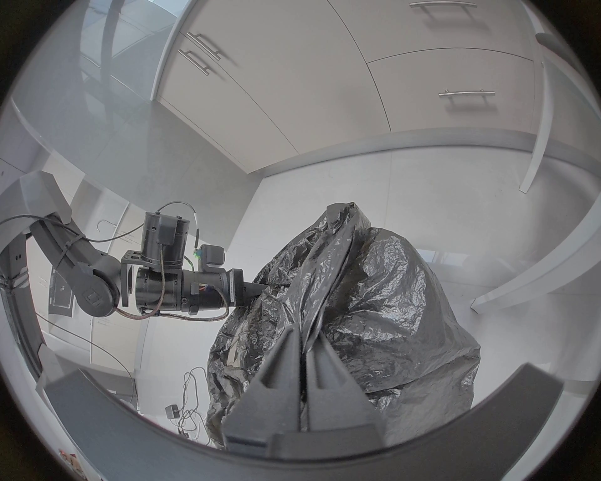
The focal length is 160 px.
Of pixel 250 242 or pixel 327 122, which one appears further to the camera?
pixel 250 242

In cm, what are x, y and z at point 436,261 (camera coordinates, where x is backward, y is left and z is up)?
(-30.9, -31.7, -4.9)

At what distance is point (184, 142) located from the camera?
0.615 metres

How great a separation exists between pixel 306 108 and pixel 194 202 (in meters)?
0.656

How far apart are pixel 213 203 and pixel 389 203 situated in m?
0.805

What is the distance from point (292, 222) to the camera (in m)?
0.652

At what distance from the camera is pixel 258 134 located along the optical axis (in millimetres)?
597

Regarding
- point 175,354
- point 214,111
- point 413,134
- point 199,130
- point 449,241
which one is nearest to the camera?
point 449,241

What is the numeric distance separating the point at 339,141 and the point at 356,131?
8.2 centimetres

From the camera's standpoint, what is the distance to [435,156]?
0.395m

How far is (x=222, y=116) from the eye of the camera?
539 millimetres

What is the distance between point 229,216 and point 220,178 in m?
0.213

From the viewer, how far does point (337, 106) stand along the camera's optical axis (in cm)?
38.7

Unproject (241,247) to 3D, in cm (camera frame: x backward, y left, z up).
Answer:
(-79.6, 29.7, -3.7)

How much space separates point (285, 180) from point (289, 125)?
331mm

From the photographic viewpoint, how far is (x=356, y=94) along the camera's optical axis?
0.331 metres

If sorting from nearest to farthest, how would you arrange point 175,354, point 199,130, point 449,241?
point 449,241 → point 199,130 → point 175,354

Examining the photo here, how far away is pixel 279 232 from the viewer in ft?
2.209

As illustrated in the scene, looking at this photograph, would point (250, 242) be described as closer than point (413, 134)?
No

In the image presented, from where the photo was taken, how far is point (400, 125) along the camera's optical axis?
36.5 centimetres

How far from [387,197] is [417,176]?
0.398 ft

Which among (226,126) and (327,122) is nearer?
(327,122)

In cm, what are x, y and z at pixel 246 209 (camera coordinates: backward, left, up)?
(-94.1, 32.4, 18.8)
